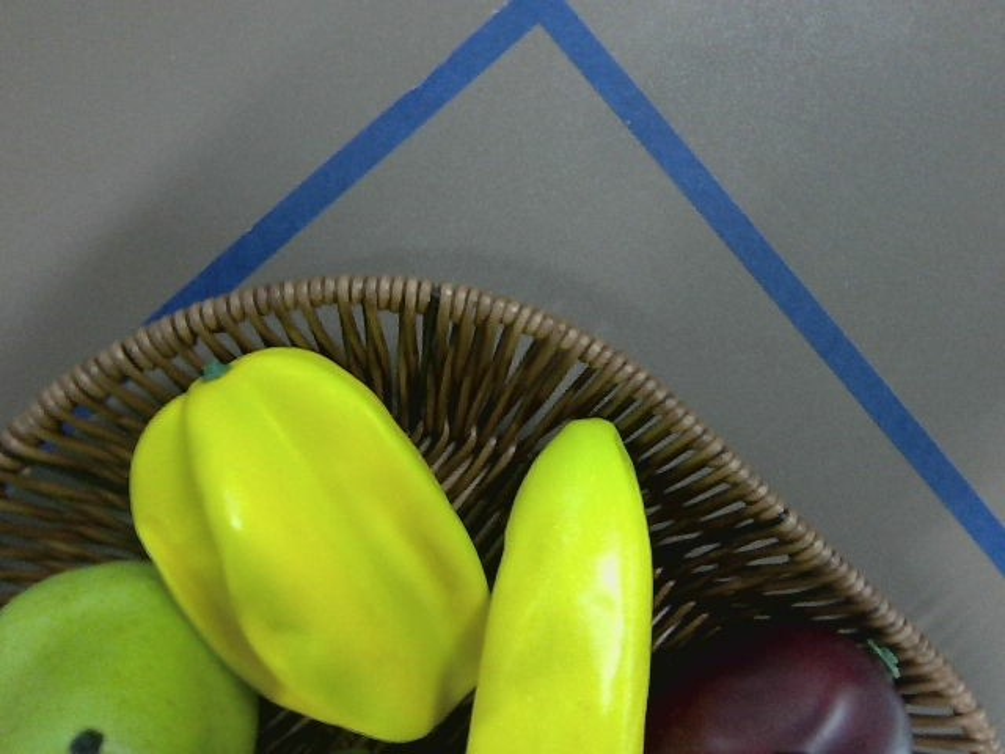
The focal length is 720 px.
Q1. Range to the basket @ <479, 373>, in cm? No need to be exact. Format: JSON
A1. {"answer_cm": 20}

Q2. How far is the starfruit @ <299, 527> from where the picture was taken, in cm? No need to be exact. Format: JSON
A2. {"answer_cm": 15}

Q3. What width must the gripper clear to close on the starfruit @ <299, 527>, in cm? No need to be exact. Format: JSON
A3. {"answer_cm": 6}

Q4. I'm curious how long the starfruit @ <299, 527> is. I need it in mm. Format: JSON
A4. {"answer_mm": 93}

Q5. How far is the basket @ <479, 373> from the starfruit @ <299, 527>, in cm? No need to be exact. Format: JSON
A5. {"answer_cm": 7}

